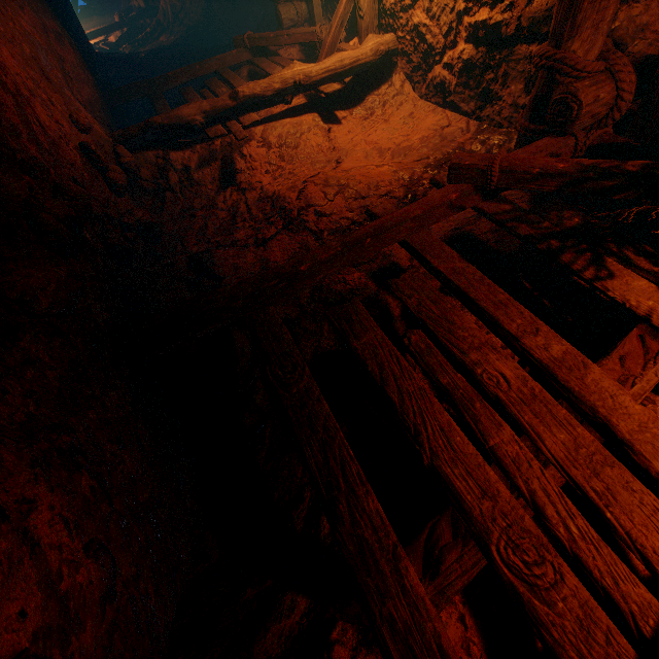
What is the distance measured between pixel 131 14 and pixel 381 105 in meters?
13.4

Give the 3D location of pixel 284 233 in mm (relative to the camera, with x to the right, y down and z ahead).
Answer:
(-480, -1031, 3529)

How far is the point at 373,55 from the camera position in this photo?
16.0 feet

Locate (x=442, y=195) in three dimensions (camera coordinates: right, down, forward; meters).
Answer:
(0.85, -1.02, 2.50)

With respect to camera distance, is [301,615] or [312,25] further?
[312,25]

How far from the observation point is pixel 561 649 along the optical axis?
1.15 meters

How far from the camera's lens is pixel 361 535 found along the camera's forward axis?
1.43 m

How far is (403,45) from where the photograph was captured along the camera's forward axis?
4855mm

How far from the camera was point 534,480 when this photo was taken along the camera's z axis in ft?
4.83

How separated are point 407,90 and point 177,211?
13.1ft

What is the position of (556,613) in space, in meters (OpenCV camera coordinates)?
(0.83, 1.04, 1.21)

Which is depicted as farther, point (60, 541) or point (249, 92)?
point (249, 92)

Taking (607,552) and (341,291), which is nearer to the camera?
(607,552)

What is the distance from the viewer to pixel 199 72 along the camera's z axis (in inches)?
244

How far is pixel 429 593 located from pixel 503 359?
1.17 meters

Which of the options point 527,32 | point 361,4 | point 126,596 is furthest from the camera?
point 361,4

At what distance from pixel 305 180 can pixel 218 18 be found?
1041 centimetres

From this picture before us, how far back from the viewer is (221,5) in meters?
9.77

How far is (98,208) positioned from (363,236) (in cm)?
252

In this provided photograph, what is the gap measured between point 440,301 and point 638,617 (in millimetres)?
1600

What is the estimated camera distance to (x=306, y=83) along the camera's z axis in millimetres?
4734

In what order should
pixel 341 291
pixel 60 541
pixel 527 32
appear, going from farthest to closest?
pixel 527 32 > pixel 341 291 > pixel 60 541

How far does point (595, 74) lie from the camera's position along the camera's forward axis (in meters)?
2.43
